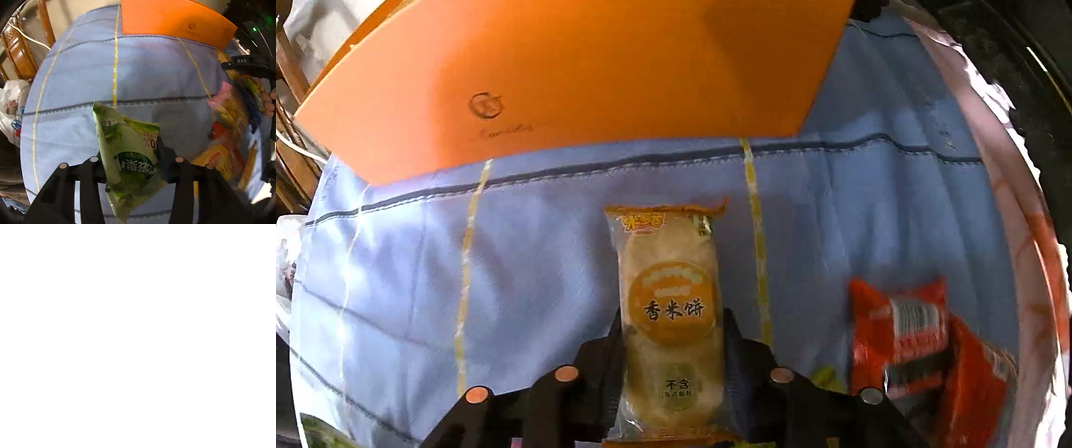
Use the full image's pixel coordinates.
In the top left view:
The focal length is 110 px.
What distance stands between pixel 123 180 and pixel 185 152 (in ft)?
0.37

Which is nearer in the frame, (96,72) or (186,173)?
(186,173)

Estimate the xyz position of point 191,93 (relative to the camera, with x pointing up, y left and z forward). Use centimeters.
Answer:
(3.9, -10.2, 18.0)

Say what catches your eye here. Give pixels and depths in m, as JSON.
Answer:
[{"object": "green pack", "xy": [127, 154], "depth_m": 0.088}, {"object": "blue cloth", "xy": [72, 137], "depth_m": 0.143}]

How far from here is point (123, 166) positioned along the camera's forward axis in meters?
0.08

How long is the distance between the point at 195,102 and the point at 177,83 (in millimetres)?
49

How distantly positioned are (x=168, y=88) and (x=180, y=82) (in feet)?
0.10

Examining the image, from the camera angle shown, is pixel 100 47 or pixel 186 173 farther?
pixel 100 47

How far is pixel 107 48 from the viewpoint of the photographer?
209 mm

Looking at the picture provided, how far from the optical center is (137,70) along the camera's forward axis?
0.18 meters

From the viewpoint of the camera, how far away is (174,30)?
218mm

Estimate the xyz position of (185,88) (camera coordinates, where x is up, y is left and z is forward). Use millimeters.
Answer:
(48, -92, 181)

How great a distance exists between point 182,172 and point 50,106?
0.23 meters

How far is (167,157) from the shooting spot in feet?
0.27

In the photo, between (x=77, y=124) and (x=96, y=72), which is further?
(x=96, y=72)

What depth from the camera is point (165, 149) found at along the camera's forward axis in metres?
0.09

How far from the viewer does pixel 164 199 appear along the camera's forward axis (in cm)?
12.5

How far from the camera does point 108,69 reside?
0.18m
